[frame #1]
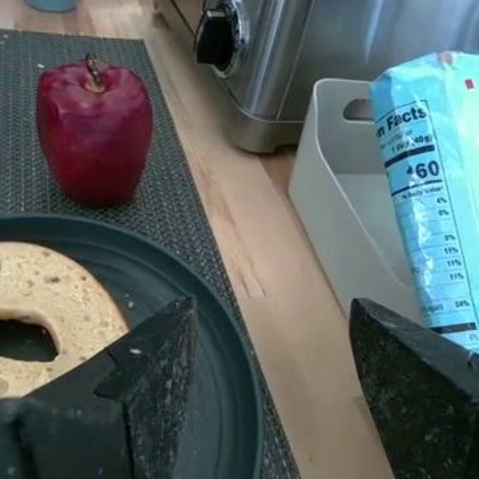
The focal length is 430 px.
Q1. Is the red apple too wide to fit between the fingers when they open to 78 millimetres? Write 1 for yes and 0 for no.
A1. 0

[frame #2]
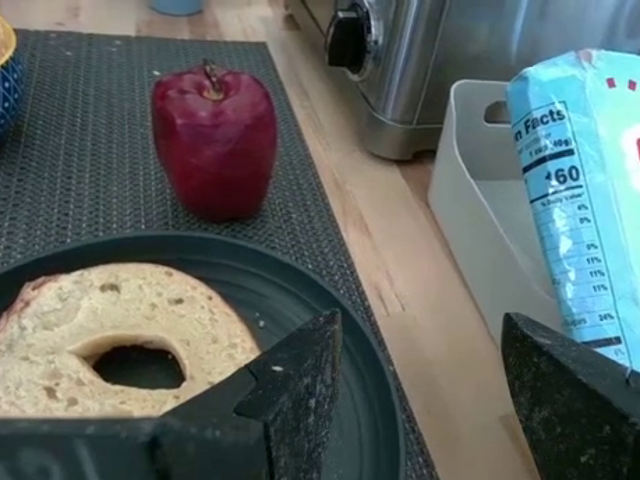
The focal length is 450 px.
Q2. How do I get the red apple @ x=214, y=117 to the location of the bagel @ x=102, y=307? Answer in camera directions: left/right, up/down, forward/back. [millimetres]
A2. 36 millimetres to the left, 88 millimetres down and 29 millimetres back

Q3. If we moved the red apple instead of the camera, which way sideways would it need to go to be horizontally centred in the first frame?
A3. right

